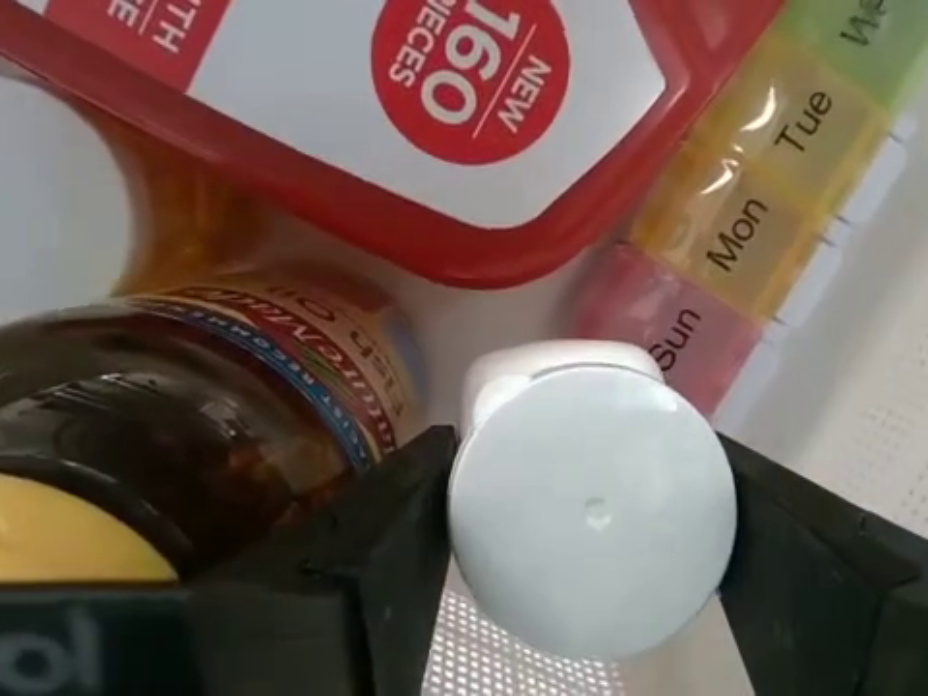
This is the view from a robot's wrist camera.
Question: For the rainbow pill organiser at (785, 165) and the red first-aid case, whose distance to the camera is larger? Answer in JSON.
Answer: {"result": "rainbow pill organiser"}

